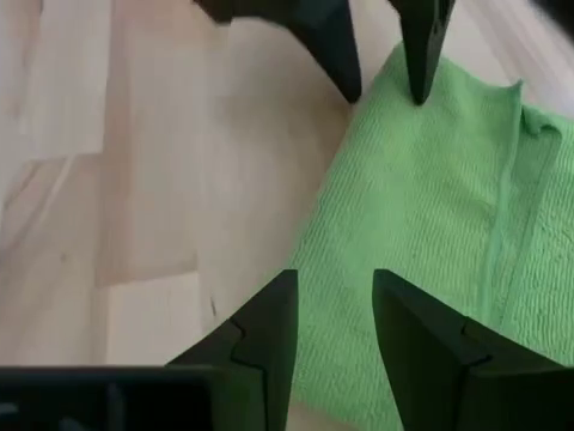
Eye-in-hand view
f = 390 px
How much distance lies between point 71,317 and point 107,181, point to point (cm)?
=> Around 7 cm, point to point.
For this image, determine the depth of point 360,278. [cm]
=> Somewhere near 18 cm.
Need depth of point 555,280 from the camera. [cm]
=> Around 18 cm.
